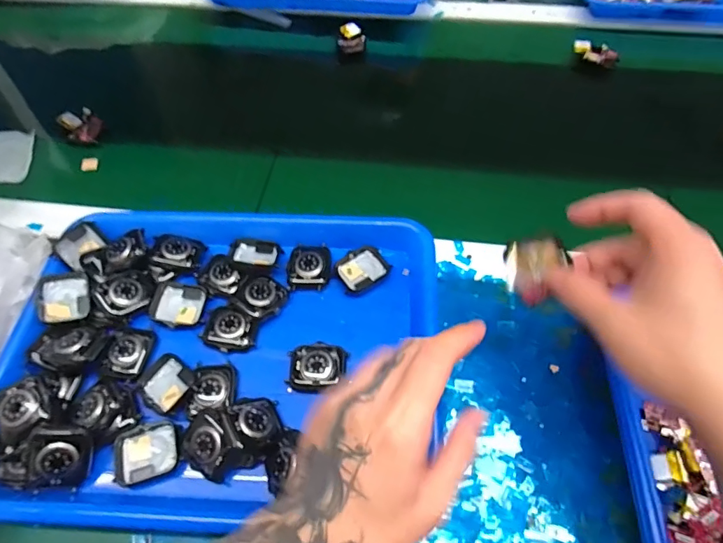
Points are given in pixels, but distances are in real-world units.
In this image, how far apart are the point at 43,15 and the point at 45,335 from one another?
0.607 m

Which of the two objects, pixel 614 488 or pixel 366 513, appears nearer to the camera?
pixel 366 513

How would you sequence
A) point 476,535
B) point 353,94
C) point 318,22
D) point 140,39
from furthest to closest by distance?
point 353,94 → point 140,39 → point 318,22 → point 476,535

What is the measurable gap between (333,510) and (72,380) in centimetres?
25.2

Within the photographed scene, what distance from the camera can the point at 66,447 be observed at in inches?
12.15

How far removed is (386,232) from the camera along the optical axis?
425mm

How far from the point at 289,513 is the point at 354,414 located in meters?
0.060

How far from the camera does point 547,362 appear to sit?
361mm

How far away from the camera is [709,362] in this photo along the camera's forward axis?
0.685 feet

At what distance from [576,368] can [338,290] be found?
20.4cm

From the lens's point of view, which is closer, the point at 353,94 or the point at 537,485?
the point at 537,485

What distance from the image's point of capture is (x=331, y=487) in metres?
0.222

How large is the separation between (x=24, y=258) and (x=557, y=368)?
443 millimetres

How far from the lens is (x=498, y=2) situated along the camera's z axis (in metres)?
0.649

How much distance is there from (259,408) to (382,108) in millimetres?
920

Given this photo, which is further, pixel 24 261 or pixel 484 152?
pixel 484 152

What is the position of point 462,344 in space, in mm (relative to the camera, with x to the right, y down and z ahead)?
(54, 39, 241)

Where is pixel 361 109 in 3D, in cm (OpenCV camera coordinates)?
(-0.1, -39.1, 109.2)

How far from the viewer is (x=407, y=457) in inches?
8.35

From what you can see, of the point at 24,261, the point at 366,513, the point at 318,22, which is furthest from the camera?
the point at 318,22

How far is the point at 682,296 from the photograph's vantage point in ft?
0.721

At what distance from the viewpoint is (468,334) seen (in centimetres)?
24.6

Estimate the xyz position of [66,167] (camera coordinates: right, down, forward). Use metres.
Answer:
(-0.326, -0.115, 0.501)
